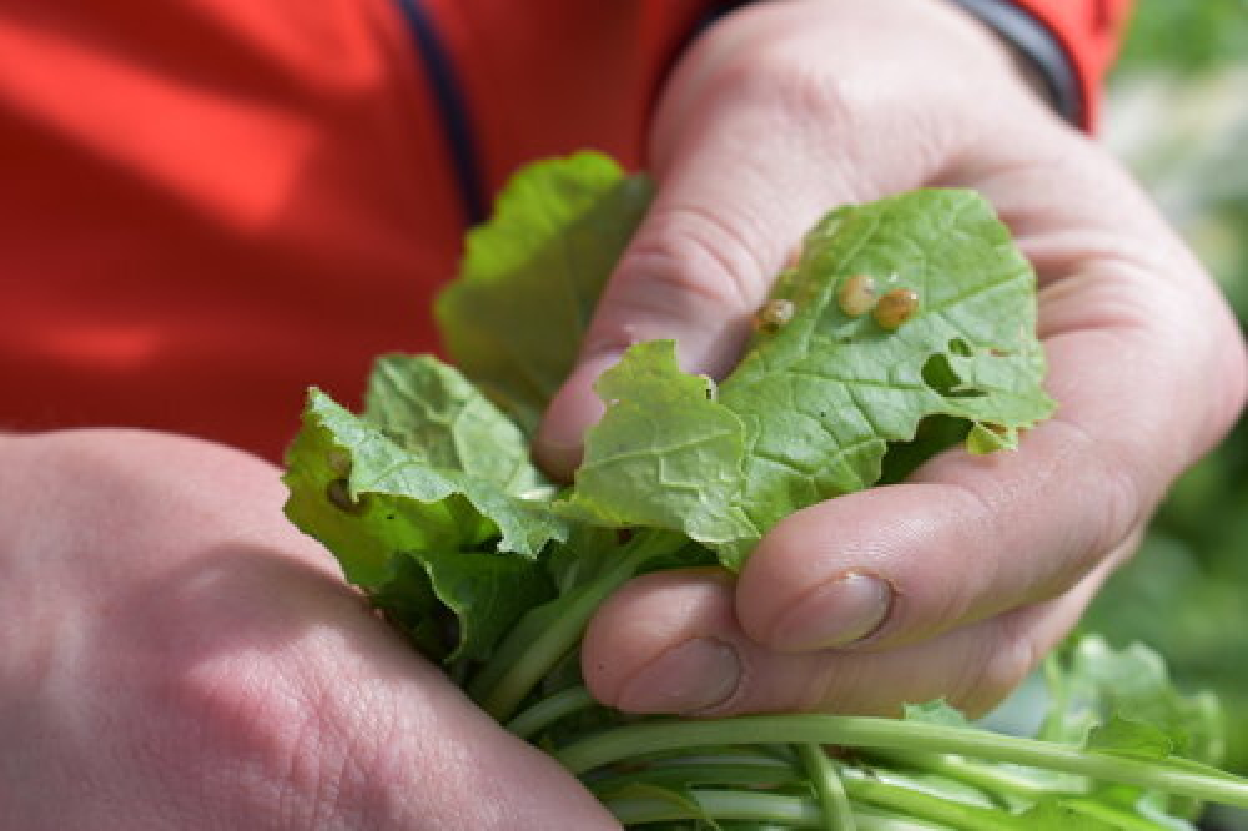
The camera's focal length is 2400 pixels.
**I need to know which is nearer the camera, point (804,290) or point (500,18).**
point (804,290)

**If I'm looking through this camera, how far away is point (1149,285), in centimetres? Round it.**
around 32 centimeters

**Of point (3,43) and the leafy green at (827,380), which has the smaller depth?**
the leafy green at (827,380)

